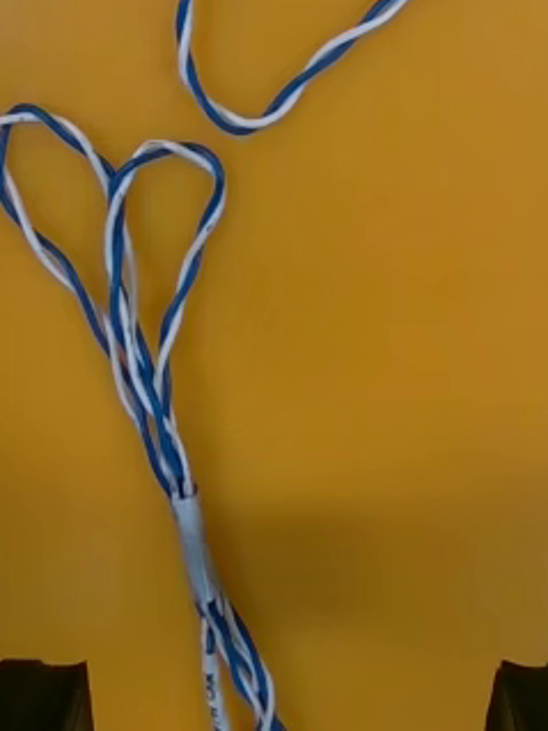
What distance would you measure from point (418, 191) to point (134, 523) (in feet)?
0.226

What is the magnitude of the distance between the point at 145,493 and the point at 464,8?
0.086m

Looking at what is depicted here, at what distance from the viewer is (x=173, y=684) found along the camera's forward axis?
160mm

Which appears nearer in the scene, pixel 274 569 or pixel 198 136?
pixel 198 136

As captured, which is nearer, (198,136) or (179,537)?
(198,136)

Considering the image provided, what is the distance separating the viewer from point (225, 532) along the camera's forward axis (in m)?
0.146

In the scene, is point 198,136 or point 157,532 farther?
point 157,532

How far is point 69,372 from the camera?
0.450ft

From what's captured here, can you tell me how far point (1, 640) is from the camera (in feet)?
0.519

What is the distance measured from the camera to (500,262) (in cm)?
12.6

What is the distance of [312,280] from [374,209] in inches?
0.53

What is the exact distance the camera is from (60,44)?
0.117m

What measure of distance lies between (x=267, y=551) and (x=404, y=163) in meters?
0.065

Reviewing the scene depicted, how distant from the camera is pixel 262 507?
0.473ft

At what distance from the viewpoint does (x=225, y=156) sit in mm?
122

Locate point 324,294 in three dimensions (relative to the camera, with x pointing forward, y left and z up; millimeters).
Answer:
(129, -7, 10)

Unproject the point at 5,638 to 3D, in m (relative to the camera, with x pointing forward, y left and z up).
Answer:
(0.158, 0.045, -0.045)

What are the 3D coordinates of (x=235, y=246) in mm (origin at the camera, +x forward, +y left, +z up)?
(127, 5, 17)

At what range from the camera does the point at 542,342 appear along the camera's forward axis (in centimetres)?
13.1

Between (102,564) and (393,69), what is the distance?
0.295ft

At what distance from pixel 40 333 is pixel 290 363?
1.46 inches
